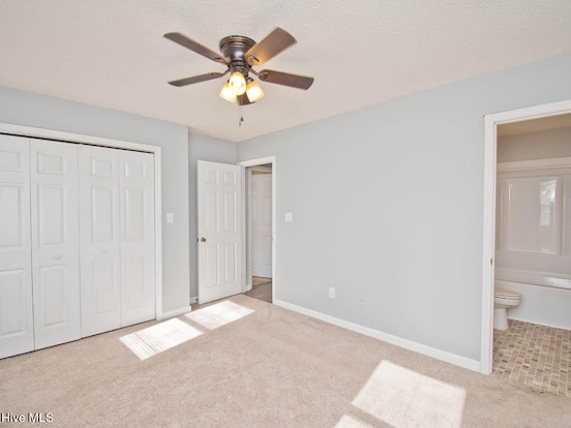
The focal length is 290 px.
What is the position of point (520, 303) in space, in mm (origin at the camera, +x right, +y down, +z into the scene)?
(2876, 1094, 3461)

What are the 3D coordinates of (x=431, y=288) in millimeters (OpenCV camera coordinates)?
(1332, 682, 2589)

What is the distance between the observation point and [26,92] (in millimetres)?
2658

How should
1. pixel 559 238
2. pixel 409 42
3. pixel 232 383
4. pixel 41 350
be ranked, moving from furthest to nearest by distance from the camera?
pixel 559 238 > pixel 41 350 > pixel 232 383 > pixel 409 42

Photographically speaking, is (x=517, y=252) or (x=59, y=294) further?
(x=517, y=252)

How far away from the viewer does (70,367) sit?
95.5 inches

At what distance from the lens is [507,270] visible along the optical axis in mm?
3996

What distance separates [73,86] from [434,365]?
12.9ft

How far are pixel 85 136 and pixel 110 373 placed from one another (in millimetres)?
2235

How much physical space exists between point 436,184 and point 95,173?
3354mm

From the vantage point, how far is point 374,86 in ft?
8.26

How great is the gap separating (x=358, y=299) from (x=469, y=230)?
4.28 ft

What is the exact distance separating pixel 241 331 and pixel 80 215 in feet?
6.67

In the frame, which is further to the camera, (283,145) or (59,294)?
(283,145)

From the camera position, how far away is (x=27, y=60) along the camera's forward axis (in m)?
2.11

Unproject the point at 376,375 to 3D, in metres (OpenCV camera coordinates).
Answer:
(0.72, 1.28, 2.26)

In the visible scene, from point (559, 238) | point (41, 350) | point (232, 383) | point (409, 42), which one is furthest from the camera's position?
point (559, 238)

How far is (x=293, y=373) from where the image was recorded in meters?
2.30

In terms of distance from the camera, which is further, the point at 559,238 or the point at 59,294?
the point at 559,238

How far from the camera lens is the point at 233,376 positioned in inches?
89.4

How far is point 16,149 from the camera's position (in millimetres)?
2605

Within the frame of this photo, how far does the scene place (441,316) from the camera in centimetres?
254

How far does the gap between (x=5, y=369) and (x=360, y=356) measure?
2.98m
